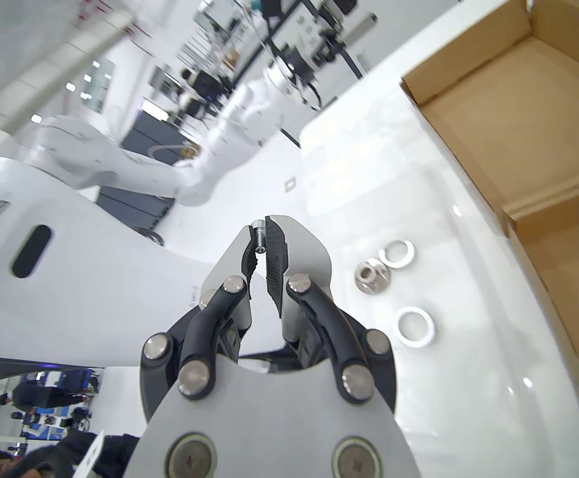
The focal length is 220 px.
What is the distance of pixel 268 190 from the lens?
231.3 centimetres

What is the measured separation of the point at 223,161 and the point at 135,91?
6.82 metres

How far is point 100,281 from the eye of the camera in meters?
0.30

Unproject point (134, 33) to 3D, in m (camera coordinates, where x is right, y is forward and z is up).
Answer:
(-3.496, 4.985, 4.765)

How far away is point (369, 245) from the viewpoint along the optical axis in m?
0.37

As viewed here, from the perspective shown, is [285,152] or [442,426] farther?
[285,152]

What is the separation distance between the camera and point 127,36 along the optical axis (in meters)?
5.19

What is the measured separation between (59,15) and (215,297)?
24.623ft

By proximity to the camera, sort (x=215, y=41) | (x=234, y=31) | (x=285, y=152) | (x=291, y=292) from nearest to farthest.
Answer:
1. (x=291, y=292)
2. (x=285, y=152)
3. (x=234, y=31)
4. (x=215, y=41)

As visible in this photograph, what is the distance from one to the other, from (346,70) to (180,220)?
3.71 metres

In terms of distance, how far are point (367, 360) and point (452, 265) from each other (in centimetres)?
28.6

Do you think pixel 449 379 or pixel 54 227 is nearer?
pixel 449 379

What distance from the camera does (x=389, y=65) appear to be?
1.670 ft

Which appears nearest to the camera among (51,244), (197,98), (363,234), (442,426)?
(442,426)

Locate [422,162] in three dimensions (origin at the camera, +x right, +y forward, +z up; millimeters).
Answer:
(245, 355, 111)

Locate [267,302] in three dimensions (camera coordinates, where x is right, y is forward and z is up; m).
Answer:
(-0.026, 0.467, -0.160)

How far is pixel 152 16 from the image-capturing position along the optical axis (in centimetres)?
474.0

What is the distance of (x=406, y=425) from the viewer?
0.24 metres

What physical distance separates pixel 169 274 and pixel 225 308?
1.126 feet

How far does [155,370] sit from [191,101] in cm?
409.2

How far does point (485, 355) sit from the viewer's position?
0.21m

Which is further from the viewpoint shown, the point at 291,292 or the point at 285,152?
the point at 285,152

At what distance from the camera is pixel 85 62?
465.9 centimetres
